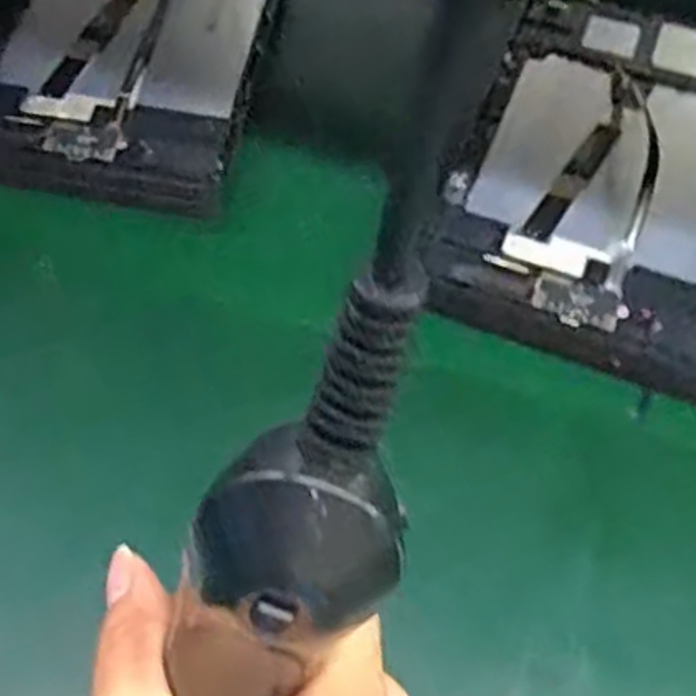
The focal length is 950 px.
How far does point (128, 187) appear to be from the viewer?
1.535ft

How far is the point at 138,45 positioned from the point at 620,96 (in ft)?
0.831

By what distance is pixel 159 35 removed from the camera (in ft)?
1.678

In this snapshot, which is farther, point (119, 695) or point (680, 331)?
point (680, 331)

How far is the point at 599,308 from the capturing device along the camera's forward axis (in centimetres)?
45.1

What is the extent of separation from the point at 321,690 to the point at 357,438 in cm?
9.6

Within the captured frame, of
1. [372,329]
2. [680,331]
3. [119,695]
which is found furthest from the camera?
[680,331]

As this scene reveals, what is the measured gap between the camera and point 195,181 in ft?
1.536

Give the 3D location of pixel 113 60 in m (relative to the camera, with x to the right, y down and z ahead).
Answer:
(-0.125, -0.152, 0.496)

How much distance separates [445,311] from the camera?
1.508 ft

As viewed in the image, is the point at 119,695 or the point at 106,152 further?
the point at 106,152

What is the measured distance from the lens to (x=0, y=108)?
469mm

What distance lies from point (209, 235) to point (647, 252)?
206 millimetres

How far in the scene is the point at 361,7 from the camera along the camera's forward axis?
653mm

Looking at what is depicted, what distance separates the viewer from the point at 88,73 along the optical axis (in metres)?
0.489

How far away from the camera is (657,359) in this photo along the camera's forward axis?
443 mm

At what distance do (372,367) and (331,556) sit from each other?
0.117ft

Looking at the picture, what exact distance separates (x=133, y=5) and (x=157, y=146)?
0.366ft

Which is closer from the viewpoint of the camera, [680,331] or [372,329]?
[372,329]

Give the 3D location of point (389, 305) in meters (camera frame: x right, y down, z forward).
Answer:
(0.005, -0.006, 0.128)

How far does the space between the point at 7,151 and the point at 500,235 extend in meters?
0.242

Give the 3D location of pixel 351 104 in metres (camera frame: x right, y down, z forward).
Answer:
(-0.001, -0.169, 0.678)

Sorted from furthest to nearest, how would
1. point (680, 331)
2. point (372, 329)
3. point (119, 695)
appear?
point (680, 331) > point (119, 695) > point (372, 329)
